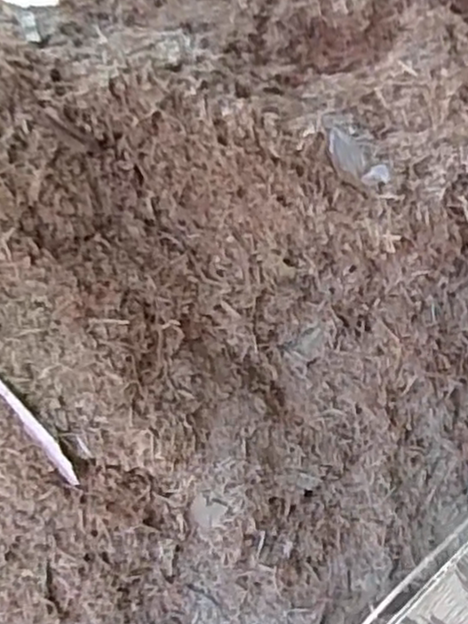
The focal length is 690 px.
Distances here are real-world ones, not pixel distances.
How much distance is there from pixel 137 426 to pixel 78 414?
65 millimetres

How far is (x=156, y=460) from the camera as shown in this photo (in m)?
0.783

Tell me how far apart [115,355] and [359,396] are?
0.991 ft

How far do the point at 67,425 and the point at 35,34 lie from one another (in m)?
0.465

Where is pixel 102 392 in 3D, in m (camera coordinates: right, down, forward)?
(-0.142, 0.093, 0.771)

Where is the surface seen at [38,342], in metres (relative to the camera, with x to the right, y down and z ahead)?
(-0.206, 0.039, 0.773)

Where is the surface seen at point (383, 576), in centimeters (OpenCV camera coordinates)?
(19.5, 34.9, 84.6)

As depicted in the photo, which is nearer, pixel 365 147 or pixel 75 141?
pixel 75 141

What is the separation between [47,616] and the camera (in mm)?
817

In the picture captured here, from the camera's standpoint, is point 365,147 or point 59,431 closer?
point 59,431

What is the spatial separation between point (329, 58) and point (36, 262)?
0.518 m

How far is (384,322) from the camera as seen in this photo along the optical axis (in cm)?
86.8

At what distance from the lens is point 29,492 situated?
2.562 feet

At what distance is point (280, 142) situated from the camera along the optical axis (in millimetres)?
830

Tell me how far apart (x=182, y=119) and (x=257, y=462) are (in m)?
0.391

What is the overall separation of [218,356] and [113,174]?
8.90 inches

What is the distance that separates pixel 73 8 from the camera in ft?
3.387

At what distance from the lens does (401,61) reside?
0.956 meters

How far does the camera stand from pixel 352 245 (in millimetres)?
838

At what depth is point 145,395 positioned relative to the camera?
783 mm
